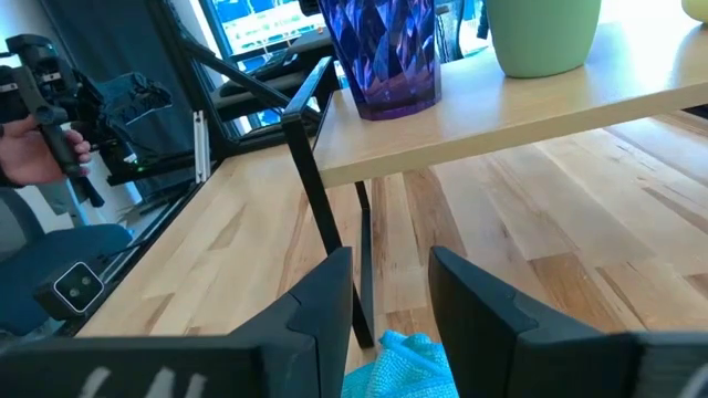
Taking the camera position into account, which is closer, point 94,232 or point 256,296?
point 256,296

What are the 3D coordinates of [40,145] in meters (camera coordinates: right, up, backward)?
(-0.409, 0.069, -0.451)

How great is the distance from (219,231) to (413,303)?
31.0 centimetres

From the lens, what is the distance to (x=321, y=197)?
0.664 ft

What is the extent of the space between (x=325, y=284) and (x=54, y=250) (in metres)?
1.73

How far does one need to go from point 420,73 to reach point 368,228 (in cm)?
20.8

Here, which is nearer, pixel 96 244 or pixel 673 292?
pixel 673 292

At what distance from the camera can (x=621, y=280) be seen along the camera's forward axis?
0.26 meters

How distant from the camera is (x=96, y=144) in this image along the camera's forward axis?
0.77m

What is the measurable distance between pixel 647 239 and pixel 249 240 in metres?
0.41

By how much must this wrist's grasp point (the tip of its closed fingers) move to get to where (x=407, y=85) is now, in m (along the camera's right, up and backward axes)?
(0.020, 0.093, -0.124)

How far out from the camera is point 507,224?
1.149 ft

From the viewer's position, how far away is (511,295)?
0.239ft

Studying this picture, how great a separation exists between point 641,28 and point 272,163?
22.05 inches

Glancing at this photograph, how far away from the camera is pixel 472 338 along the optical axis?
2.91 inches

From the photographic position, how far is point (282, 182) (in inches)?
23.09

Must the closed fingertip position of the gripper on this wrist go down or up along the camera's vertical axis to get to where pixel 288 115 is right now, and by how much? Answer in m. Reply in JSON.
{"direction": "up", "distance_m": 0.062}

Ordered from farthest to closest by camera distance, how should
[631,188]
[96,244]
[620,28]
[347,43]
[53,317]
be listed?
[96,244]
[53,317]
[631,188]
[620,28]
[347,43]

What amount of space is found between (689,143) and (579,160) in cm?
11.0

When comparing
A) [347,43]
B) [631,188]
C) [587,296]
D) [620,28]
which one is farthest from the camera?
[631,188]

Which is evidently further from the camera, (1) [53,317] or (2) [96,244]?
(2) [96,244]

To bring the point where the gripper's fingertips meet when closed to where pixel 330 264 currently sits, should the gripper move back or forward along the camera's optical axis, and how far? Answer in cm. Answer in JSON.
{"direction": "back", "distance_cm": 2.0}

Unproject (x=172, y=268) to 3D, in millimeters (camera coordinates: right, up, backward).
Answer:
(-233, -84, -438)

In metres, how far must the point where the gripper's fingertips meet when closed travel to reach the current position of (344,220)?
0.32

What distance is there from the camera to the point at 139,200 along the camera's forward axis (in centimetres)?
315.0

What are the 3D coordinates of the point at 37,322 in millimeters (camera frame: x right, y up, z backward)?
(-989, -374, -1081)

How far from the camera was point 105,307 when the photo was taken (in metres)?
0.40
